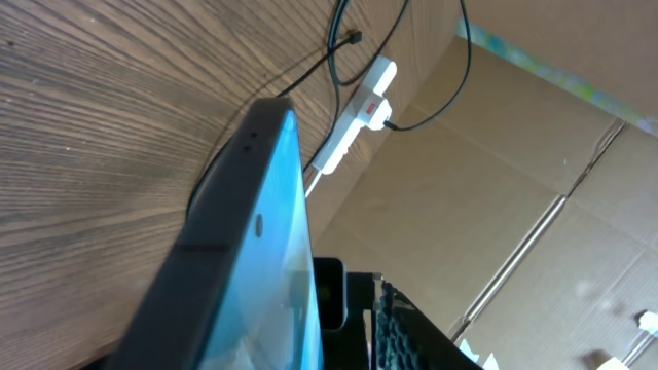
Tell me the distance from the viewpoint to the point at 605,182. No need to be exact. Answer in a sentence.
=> From where the picture was taken, the point at 605,182 is about 77 cm away.
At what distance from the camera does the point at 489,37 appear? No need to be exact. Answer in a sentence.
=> Along the camera's viewing axis, the point at 489,37 is 81 cm out.
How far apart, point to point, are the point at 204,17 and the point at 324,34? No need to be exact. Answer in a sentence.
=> As the crow flies, the point at 204,17 to the point at 324,34 is 16 cm.
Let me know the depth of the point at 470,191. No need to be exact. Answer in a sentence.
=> Along the camera's viewing axis, the point at 470,191 is 86 cm out.
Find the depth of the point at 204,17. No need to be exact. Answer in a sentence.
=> The distance from the camera to the point at 204,17 comes out to 22 cm.
